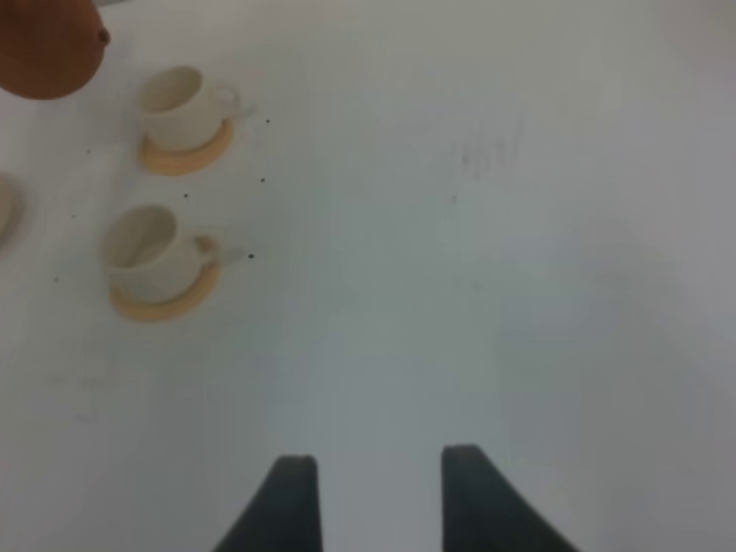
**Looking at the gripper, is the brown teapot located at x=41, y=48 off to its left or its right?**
Left.

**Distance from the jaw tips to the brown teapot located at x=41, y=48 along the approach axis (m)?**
0.388 m.

